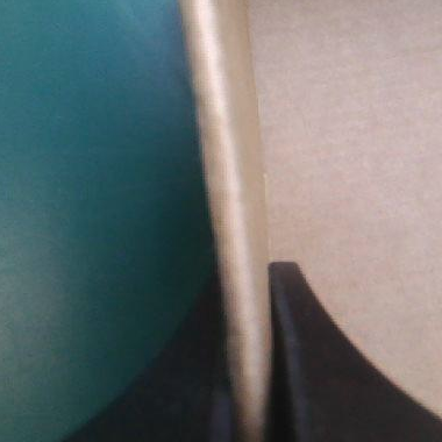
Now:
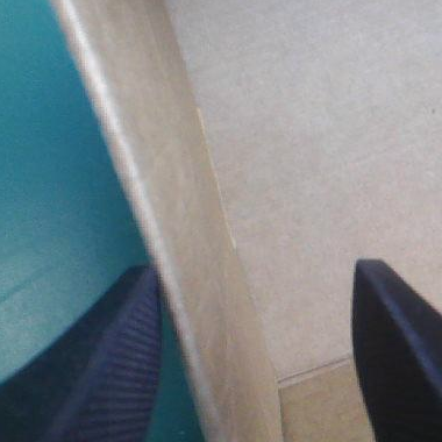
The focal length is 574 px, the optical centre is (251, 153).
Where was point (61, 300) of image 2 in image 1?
out of view
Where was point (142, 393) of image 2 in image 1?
on the gripper
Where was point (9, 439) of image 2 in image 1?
on the gripper
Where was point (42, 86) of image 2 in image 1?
out of view
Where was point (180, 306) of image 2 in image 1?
moved
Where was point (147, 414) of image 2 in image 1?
on the gripper
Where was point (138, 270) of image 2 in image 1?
on the gripper
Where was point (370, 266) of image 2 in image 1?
on the gripper
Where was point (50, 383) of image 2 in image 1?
on the gripper
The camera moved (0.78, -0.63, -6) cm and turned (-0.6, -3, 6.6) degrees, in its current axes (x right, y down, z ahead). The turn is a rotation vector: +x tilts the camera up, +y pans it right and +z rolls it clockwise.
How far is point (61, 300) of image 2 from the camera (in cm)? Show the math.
Match in image 1: out of view, so can't triangulate
Depth ≈ 23.3 cm
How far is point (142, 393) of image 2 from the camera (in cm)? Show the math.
Match in image 1: it moves with the camera, so can't triangulate
Depth ≈ 10.2 cm
